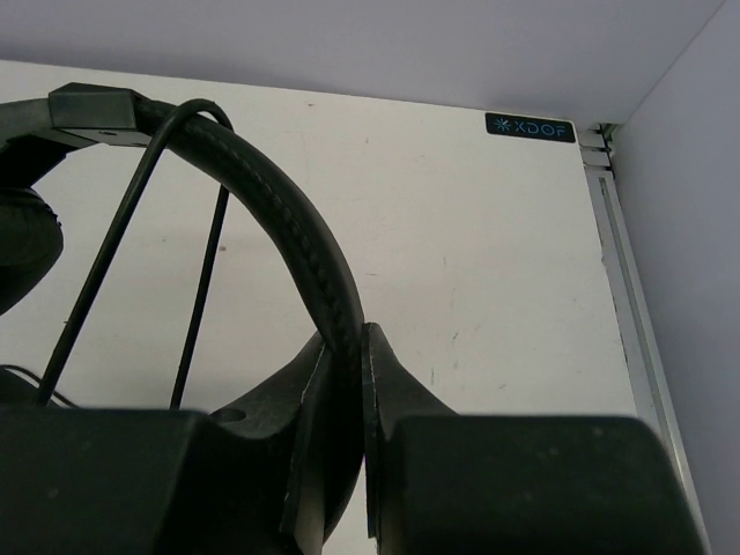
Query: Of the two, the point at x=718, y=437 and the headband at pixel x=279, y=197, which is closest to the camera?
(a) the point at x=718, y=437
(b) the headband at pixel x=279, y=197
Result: b
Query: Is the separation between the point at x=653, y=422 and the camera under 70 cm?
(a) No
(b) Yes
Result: b
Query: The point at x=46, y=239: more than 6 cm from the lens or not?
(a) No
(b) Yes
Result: b
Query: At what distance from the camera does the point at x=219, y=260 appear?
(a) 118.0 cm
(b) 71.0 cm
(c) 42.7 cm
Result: c
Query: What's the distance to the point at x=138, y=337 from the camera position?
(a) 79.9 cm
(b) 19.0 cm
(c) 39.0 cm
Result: c
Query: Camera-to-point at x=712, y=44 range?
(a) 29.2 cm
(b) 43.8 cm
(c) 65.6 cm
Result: b
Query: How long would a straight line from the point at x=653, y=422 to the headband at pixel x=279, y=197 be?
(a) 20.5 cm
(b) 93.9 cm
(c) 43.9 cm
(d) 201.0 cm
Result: c
